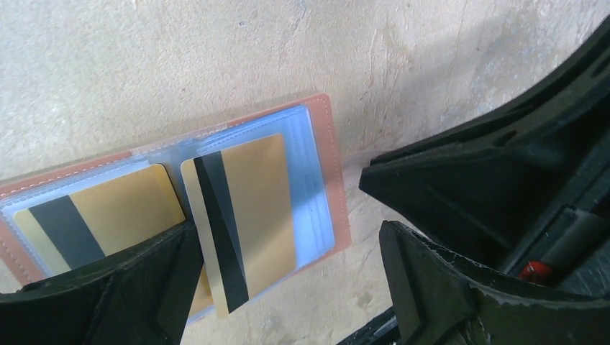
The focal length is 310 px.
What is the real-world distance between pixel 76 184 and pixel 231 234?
0.067 metres

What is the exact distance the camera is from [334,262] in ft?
0.694

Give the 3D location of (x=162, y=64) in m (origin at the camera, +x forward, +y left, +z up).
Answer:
(0.137, 0.066, 0.050)

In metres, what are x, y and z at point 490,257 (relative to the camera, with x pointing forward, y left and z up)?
(0.139, -0.082, -0.037)

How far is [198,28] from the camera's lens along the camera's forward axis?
0.140 metres

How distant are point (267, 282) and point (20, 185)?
119 mm

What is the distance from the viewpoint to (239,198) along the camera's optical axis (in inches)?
5.80

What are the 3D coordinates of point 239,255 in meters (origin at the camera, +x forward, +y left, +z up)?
(0.153, 0.035, -0.040)

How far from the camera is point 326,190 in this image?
18.7 centimetres

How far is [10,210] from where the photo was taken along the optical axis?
115 mm

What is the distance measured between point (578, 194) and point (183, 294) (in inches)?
5.73

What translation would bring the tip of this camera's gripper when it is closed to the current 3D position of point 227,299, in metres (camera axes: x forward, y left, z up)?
(0.006, 0.033, -0.038)

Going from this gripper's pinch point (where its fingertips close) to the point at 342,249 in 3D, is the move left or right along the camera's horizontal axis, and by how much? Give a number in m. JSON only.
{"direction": "right", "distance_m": 0.030}

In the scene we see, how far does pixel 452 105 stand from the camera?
0.221 metres

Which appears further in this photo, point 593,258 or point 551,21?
point 551,21

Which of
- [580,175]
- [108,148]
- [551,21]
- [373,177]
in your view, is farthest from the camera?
[551,21]

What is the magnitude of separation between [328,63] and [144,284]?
13.8 centimetres

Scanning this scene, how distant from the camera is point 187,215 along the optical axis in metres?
0.141

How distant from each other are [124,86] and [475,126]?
0.156m

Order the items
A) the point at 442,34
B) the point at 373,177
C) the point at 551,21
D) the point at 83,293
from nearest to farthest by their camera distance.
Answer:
the point at 83,293
the point at 373,177
the point at 442,34
the point at 551,21

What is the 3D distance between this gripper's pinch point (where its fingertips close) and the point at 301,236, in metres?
0.035

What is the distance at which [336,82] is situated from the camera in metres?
0.177

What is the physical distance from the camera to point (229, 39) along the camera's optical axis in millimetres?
147

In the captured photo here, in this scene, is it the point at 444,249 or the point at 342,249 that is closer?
the point at 444,249

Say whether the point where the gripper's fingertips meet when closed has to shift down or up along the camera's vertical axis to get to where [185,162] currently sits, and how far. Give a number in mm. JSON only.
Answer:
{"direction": "up", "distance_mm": 29}

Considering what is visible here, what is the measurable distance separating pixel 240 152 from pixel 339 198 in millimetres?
79

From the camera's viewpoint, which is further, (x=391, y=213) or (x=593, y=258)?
(x=391, y=213)
